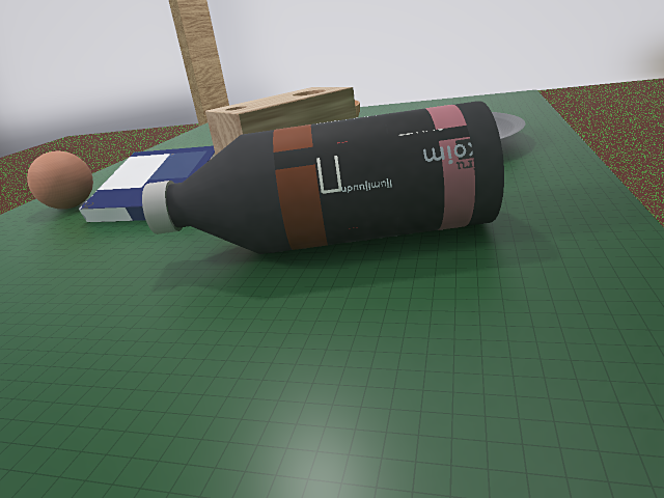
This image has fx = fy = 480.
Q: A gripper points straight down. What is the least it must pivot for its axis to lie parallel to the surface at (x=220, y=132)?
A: around 0°
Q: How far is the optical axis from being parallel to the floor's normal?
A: around 65°
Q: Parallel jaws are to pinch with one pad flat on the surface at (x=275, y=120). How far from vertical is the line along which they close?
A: around 90°
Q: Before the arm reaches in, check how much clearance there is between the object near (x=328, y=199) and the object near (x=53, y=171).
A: around 17.0 cm
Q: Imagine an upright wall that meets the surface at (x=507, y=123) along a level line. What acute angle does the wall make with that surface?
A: around 69°
